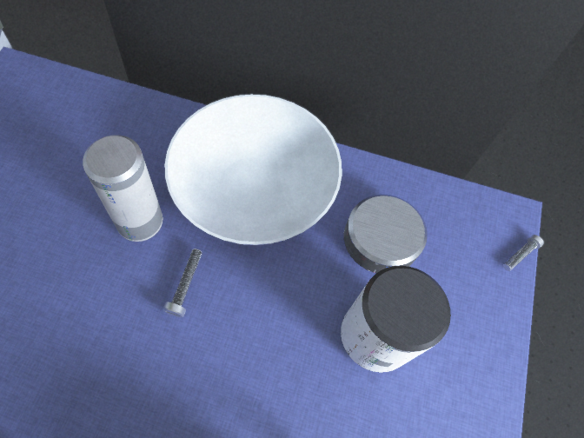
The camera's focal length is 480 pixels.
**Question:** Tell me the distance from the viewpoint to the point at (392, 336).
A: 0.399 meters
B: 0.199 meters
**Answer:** A: 0.399 meters

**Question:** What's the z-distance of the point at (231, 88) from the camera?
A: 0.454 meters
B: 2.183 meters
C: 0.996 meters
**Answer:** C: 0.996 meters

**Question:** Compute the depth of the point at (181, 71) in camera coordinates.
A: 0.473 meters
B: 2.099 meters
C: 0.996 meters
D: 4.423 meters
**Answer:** C: 0.996 meters

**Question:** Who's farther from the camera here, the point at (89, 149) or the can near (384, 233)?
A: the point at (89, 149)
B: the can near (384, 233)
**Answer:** B: the can near (384, 233)

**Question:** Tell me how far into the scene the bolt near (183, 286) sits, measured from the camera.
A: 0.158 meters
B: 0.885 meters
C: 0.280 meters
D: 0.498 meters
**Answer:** D: 0.498 meters

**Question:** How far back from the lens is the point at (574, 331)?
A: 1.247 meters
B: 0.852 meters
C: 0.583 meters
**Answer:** A: 1.247 meters

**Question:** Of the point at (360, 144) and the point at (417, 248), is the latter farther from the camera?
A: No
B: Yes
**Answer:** A: No

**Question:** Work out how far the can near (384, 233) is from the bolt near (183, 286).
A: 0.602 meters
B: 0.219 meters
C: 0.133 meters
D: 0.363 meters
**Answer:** B: 0.219 meters

